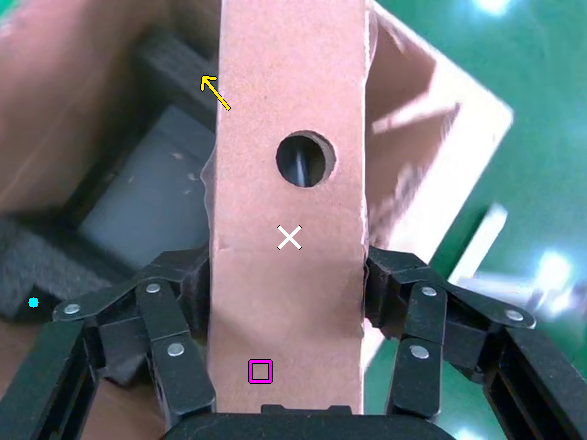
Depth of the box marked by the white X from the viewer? 13.2 cm.
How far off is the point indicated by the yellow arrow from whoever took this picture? 40.4 cm.
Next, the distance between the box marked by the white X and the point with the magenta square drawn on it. 4.4 cm.
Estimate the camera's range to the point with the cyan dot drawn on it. 38.7 cm.
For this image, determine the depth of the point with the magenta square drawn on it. 12.8 cm.
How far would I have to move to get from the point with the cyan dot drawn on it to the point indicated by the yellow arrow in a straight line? 28.9 cm.
